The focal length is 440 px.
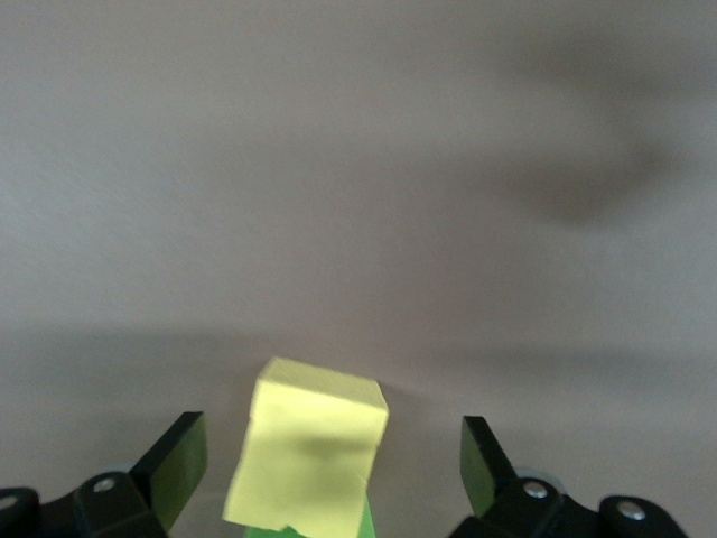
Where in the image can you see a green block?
[369,525]

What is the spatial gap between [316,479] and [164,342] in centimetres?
11.7

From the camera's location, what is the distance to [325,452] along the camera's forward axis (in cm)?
18.9

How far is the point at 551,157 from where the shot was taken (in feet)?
0.84

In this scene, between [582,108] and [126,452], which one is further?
[582,108]

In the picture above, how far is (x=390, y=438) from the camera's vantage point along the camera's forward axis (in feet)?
0.81

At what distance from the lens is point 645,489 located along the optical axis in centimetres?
25.6

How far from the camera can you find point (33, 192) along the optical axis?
239 mm

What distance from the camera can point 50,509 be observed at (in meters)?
0.10

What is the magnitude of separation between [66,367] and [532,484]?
0.800 ft

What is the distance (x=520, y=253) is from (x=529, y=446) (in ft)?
0.37

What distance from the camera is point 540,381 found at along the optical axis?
254mm

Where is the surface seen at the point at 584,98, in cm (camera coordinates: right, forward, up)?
(13.4, 25.9, 10.6)

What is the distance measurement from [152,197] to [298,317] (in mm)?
106

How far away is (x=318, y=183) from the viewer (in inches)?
9.79

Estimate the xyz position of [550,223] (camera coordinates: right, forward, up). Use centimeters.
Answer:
(11.2, 25.6, 3.0)
